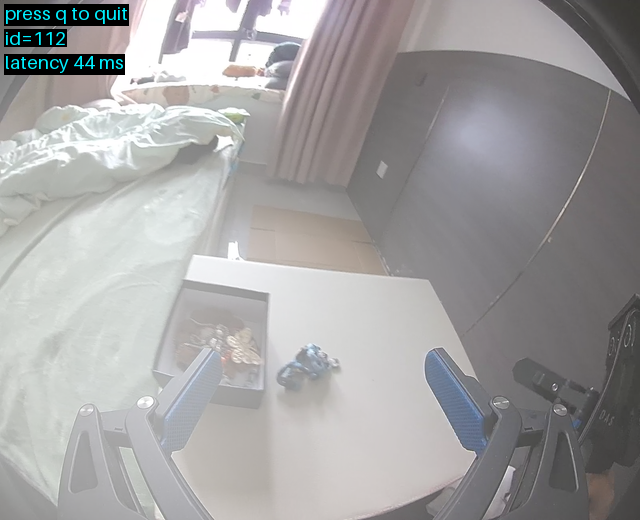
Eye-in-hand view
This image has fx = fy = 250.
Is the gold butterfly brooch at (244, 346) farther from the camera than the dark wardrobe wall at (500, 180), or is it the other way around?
The dark wardrobe wall
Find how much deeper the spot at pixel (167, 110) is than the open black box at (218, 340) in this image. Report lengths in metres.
0.468 m
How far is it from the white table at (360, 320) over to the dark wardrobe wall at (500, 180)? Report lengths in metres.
0.685 m
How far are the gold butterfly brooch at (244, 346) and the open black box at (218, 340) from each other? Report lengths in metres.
0.029 m
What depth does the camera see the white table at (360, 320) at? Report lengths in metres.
0.356 m
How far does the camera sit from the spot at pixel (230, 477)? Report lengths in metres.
0.161 m
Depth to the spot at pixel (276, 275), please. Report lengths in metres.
0.374 m
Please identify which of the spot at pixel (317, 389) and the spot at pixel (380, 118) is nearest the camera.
The spot at pixel (317, 389)
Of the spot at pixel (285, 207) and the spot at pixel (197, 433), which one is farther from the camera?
The spot at pixel (285, 207)
